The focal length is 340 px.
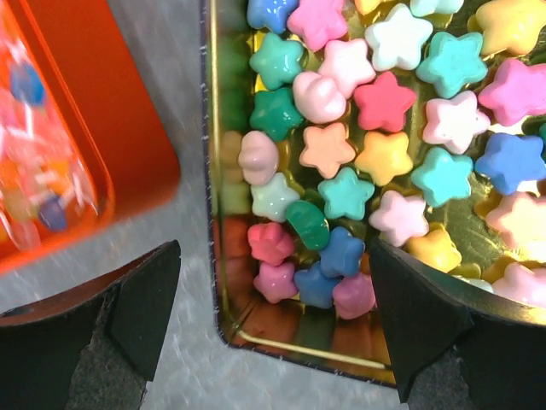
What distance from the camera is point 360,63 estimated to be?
5.25 inches

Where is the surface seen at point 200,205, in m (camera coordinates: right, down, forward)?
(-0.044, 0.000, 0.190)

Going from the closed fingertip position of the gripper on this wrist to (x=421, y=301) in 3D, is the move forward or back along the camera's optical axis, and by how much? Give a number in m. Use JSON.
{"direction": "back", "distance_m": 0.054}

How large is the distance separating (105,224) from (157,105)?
73mm

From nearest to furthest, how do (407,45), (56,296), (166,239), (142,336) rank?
(56,296) < (142,336) < (407,45) < (166,239)

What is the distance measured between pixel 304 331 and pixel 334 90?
10.9 cm

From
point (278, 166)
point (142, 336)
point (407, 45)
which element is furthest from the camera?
point (278, 166)

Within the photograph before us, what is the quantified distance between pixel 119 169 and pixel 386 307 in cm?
12.4

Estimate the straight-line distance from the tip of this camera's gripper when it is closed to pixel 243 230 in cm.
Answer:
1.8

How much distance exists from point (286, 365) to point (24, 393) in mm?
159

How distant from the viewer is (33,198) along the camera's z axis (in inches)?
8.23

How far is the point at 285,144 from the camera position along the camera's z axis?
0.157m

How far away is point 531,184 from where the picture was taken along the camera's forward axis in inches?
5.02

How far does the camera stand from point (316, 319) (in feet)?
0.535

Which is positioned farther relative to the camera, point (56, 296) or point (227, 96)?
point (227, 96)

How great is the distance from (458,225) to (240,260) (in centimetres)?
9.8

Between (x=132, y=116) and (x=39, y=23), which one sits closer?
(x=39, y=23)

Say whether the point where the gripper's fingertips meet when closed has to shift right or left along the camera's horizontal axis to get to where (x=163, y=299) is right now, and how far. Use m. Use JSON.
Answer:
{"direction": "left", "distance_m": 0.042}

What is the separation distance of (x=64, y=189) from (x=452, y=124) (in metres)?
0.210

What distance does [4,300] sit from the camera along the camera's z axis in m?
0.262

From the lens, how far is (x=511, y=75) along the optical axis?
11.8cm

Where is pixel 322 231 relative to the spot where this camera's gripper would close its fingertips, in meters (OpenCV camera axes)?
(0.022, -0.007, 0.002)

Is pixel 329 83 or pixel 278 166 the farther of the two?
pixel 278 166

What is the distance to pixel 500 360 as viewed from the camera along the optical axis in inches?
2.42

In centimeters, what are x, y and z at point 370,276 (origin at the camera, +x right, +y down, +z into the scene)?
(4.3, 3.2, 15.4)

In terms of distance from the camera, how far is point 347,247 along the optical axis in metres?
0.149

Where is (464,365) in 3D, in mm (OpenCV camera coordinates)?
(41, 35, 73)
